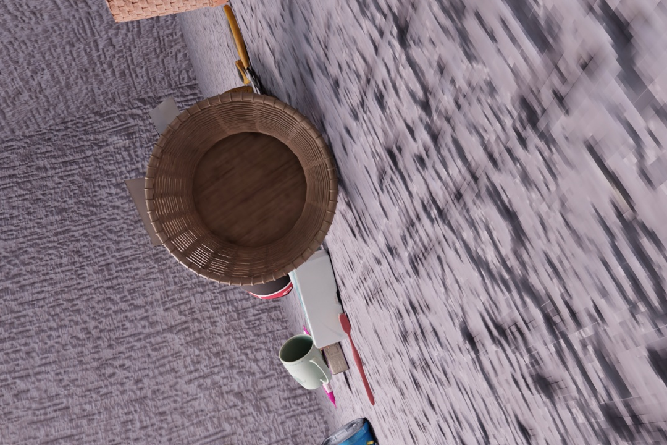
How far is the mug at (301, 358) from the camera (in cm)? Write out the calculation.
Opposite edges: (289, 338), (321, 387)
Actual span across the line of sight ≈ 12.7 cm
Span in the image = sqrt((321 - 289)^2 + (387 - 338)^2) = 59 px
Focal length ≈ 570 px
Distance from the camera = focal length * actual span / span in the image = 570 * 12.7 / 59 = 122.7 cm
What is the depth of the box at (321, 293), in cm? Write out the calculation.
Opposite edges: (310, 256), (340, 342)
Actual span across the line of sight ≈ 16.1 cm
Span in the image = sqrt((340 - 310)^2 + (342 - 256)^2) = 91 px
Distance from the camera = focal length * actual span / span in the image = 570 * 16.1 / 91 = 100.8 cm
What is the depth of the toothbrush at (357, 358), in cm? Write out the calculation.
Opposite edges: (341, 313), (372, 404)
Actual span across the line of sight ≈ 17.2 cm
Span in the image = sqrt((372 - 341)^2 + (404 - 313)^2) = 96 px
Distance from the camera = focal length * actual span / span in the image = 570 * 17.2 / 96 = 102.1 cm
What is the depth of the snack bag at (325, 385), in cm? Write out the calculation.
Opposite edges: (303, 326), (334, 406)
Actual span across the line of sight ≈ 20.2 cm
Span in the image = sqrt((334 - 303)^2 + (406 - 326)^2) = 86 px
Distance from the camera = focal length * actual span / span in the image = 570 * 20.2 / 86 = 133.9 cm
